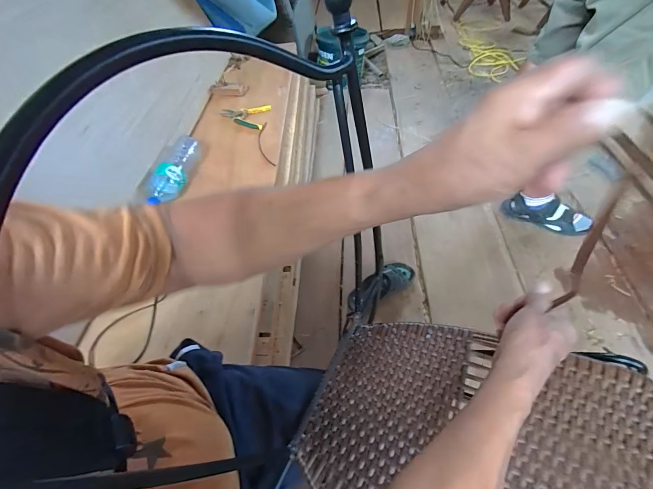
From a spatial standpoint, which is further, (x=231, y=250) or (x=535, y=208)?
(x=535, y=208)

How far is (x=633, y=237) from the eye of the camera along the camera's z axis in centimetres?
111.9

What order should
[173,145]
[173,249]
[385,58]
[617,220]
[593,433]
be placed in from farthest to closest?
[385,58] > [617,220] > [173,145] > [593,433] > [173,249]

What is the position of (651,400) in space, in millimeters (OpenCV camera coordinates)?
(403, 195, 402)

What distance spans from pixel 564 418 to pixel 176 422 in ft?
1.49

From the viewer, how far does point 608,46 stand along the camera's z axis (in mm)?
783

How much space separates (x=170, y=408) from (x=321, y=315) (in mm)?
751

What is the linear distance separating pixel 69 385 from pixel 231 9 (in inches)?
67.02

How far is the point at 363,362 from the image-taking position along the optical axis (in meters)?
0.48

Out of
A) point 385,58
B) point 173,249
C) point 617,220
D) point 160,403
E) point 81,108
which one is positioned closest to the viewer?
point 173,249

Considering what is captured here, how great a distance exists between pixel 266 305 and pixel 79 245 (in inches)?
22.49

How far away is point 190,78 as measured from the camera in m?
1.25

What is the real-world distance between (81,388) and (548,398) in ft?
1.66

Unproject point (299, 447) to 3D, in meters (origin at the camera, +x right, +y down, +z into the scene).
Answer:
(-0.035, 0.269, 0.427)

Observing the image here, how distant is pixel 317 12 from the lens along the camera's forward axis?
7.813 ft

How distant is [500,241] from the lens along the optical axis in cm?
111.0

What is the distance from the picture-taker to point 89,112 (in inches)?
31.03

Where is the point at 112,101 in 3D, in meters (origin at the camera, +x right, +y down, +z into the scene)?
(-0.550, -0.370, 0.833)

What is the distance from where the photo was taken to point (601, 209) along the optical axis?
1252mm

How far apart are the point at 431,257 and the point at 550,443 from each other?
0.81m

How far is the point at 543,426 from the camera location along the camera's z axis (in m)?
0.40

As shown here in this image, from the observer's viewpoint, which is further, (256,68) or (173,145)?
(256,68)

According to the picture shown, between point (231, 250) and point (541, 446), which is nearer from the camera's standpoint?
point (231, 250)
